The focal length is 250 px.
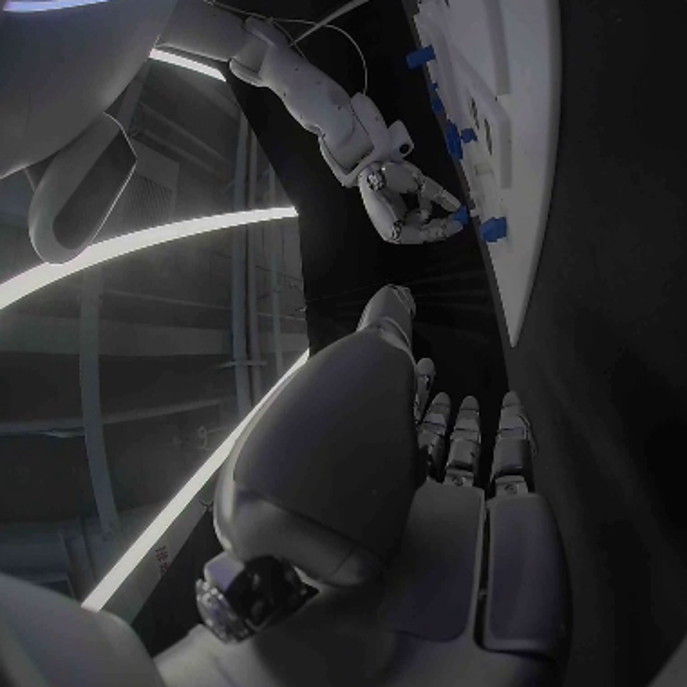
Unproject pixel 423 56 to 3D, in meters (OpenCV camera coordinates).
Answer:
(0.095, -0.275, 0.208)

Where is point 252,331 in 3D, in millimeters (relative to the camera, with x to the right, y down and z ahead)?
(-862, -80, 2264)

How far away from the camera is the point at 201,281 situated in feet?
6.983

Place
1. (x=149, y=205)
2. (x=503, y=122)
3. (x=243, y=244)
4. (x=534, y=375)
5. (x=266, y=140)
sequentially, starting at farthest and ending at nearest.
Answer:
1. (x=243, y=244)
2. (x=149, y=205)
3. (x=266, y=140)
4. (x=534, y=375)
5. (x=503, y=122)

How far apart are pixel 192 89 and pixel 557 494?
3.548 m

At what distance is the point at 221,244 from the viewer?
2.305 metres

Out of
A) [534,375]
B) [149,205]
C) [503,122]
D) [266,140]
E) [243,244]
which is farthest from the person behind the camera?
[243,244]

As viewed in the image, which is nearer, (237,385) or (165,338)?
(165,338)

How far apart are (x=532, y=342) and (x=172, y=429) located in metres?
2.386

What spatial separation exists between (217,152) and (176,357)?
1.850m

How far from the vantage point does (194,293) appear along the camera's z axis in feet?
6.766

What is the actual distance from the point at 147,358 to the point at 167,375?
0.202m

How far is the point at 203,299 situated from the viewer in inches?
84.20

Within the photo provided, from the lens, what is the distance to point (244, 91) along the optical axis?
996 mm

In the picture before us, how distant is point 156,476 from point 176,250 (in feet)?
5.227

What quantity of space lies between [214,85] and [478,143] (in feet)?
11.564

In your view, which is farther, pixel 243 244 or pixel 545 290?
pixel 243 244

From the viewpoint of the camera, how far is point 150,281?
173.1 cm

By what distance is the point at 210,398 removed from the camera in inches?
82.27

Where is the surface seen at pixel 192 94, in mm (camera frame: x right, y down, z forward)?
(-1759, -2200, 1936)

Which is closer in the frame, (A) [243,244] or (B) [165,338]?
(B) [165,338]

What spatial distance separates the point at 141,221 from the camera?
163.9cm

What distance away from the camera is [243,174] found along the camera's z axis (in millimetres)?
2408
